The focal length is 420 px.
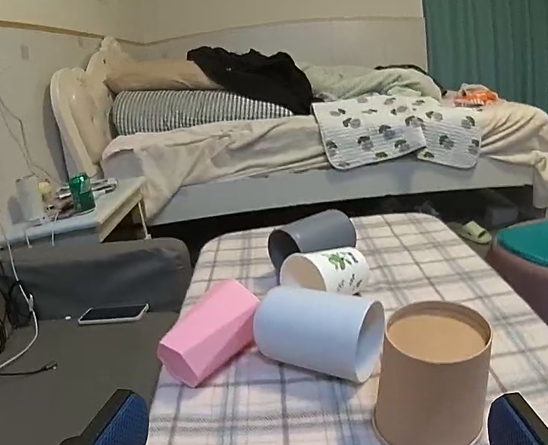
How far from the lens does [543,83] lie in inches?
114.41

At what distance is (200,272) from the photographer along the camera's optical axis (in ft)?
1.91

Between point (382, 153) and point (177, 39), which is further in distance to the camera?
point (177, 39)

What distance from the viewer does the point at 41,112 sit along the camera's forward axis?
142.4 centimetres

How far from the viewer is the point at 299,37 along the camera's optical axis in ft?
9.32

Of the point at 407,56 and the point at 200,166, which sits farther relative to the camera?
the point at 407,56

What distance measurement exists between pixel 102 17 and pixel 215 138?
4.080 feet

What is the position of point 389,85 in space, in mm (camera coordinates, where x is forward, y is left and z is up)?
(1873, -538, 672)

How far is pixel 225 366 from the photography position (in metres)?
0.38

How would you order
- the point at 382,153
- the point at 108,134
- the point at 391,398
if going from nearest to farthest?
the point at 391,398 → the point at 382,153 → the point at 108,134

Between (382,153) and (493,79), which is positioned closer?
(382,153)

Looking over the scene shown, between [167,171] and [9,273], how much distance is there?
2.703 feet

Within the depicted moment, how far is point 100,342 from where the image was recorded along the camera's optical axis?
0.79 metres

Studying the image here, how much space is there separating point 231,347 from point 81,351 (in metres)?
0.56

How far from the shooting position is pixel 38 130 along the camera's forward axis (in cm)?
139.8

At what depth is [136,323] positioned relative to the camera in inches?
33.46

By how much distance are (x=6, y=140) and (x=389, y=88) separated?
163.7 centimetres

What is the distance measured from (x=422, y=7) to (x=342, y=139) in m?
1.99

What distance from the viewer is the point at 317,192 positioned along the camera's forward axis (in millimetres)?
1625

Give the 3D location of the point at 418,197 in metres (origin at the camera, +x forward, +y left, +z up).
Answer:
(1.889, -0.681, 0.129)

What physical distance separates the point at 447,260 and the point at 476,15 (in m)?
3.14

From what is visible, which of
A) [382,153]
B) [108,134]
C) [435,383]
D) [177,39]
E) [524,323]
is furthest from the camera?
[177,39]

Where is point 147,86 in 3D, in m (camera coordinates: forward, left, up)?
(1.833, 0.601, 0.648)
